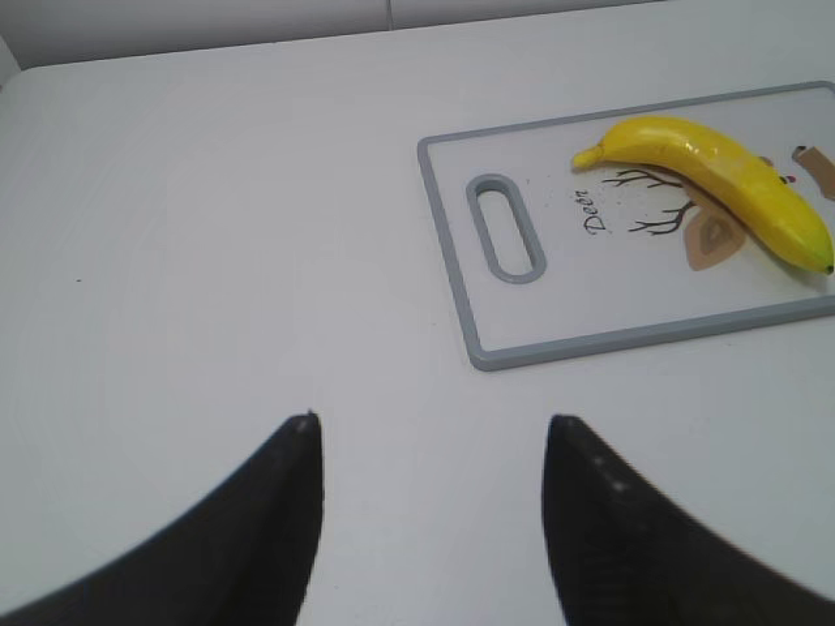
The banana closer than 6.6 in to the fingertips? no
